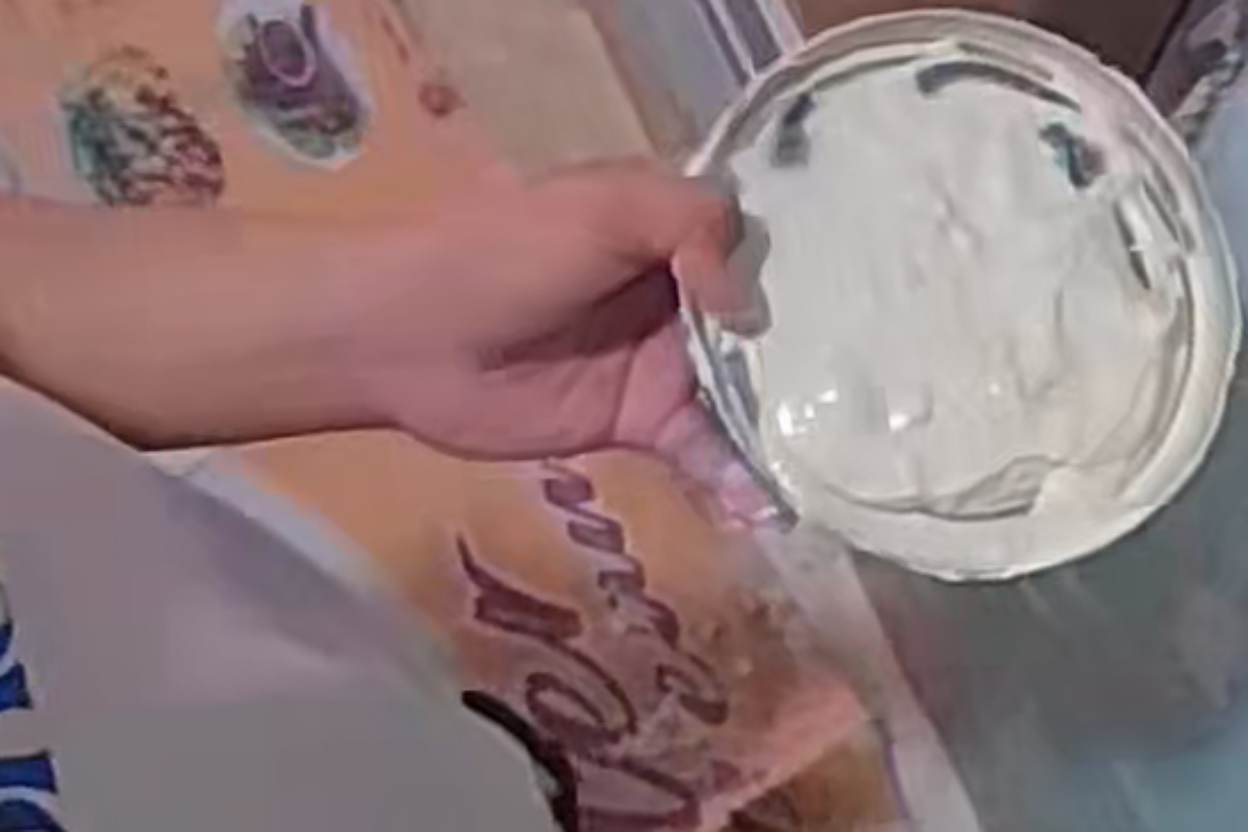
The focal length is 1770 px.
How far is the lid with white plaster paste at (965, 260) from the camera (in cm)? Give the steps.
Edge pixels: (965, 9), (965, 583)
Physical size ≈ 15.5 cm
Apparent size = 583 - 9 = 574 px
Depth = focal length * physical size / apparent size = 1770 * 15.5 / 574 = 47.8 cm
